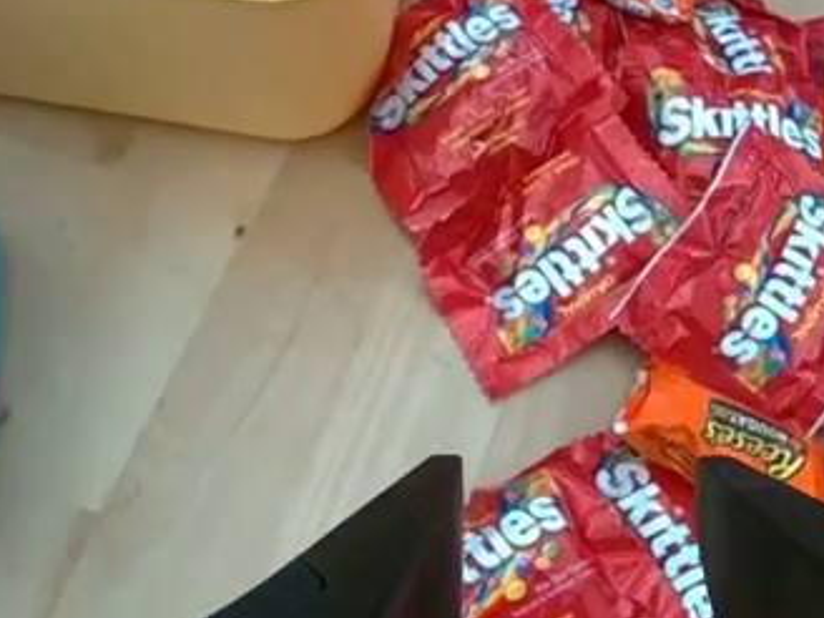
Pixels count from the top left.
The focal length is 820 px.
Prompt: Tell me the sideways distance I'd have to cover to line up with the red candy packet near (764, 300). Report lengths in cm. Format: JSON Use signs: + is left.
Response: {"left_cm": -6.2}

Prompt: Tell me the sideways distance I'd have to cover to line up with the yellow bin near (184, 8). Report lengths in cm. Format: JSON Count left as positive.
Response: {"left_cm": 9.1}

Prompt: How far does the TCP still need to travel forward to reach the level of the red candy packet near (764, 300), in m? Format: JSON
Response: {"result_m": 0.134}

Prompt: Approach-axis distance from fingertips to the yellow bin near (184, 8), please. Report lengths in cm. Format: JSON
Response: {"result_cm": 11.5}

